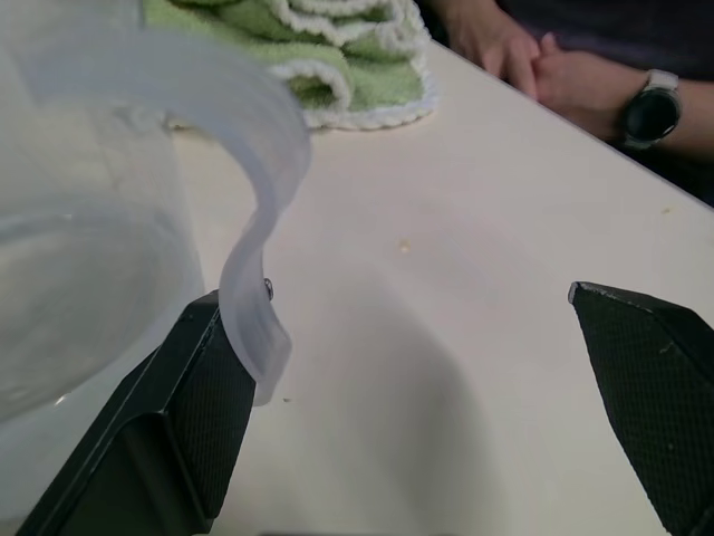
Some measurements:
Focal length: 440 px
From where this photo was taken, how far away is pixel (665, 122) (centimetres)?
That's 36.5 centimetres.
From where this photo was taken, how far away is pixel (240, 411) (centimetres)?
That's 7.8 centimetres.
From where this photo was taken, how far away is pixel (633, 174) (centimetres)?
That's 23.6 centimetres.
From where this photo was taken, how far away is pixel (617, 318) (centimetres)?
That's 8.3 centimetres.
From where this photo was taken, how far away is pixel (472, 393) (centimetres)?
That's 13.4 centimetres.
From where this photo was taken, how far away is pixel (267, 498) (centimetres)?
That's 10.7 centimetres.
